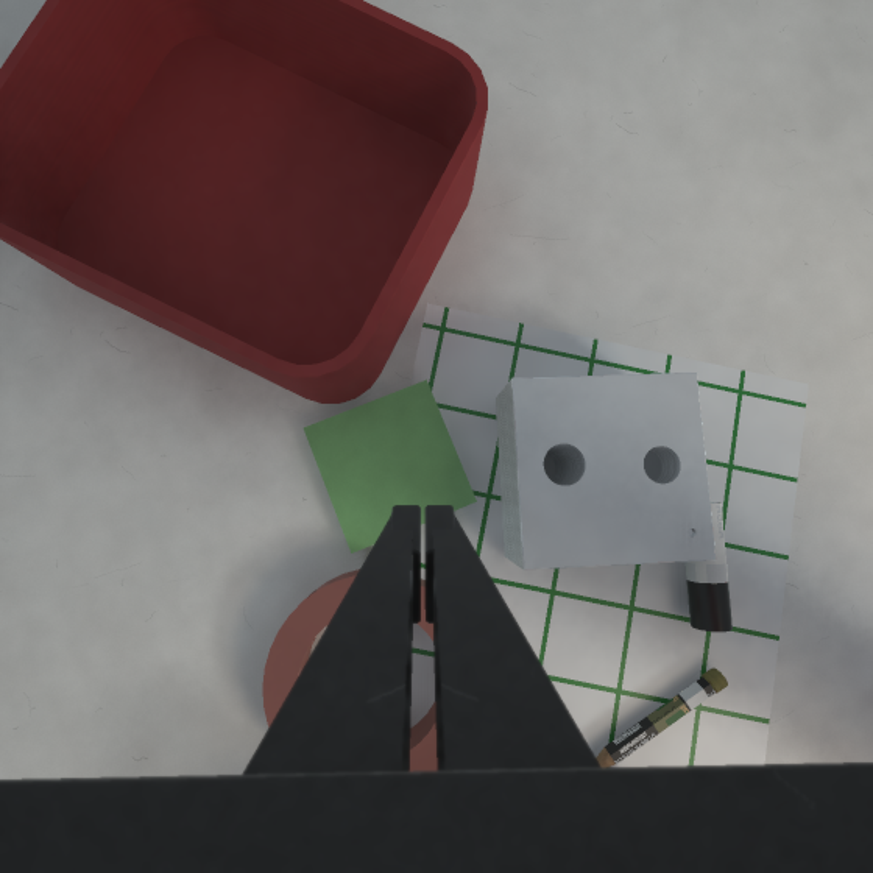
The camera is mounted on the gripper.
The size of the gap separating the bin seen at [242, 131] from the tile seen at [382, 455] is 7 millimetres.
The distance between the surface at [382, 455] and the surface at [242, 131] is 222 millimetres.
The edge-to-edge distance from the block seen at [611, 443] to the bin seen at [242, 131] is 69 millimetres.
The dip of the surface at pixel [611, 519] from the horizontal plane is 0 deg.
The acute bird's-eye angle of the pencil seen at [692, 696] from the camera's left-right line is 32 deg.
